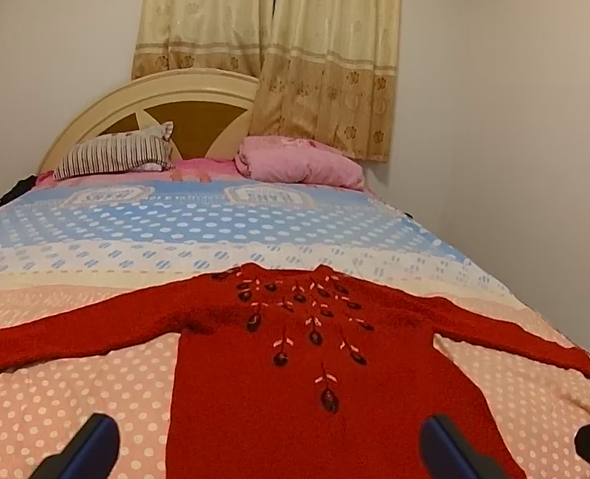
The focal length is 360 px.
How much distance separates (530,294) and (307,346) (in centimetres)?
156.1

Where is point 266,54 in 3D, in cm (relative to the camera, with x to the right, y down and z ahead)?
(-13.5, -102.2, 180.5)

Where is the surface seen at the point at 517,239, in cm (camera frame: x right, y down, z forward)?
(114.0, -5.7, 162.8)

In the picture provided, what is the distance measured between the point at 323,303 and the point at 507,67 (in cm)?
189.0

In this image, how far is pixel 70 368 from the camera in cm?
34.5

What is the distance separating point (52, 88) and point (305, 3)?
1.49 meters

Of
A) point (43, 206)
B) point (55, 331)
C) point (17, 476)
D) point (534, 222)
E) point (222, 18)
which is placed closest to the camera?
point (17, 476)

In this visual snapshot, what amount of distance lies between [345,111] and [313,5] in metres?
0.67

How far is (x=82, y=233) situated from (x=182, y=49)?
1.43 metres

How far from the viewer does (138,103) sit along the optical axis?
1781 mm

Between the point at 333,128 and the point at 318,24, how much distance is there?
0.63 meters

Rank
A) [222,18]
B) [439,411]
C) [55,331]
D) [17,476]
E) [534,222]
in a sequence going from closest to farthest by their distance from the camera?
[17,476]
[439,411]
[55,331]
[534,222]
[222,18]

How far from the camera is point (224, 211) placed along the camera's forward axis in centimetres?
102.1

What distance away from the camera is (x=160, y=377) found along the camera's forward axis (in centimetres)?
35.6

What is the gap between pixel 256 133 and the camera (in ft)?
6.32

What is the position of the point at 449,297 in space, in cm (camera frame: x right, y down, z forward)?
(30.3, 10.2, 66.0)

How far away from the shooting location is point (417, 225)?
1.16 m

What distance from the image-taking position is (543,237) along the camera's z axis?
4.729 ft

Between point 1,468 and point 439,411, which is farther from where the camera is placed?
point 439,411

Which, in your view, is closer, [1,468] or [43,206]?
[1,468]

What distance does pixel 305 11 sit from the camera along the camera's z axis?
1.75 metres

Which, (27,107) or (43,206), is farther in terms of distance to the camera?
(27,107)

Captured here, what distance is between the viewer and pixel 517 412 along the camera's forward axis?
353 millimetres
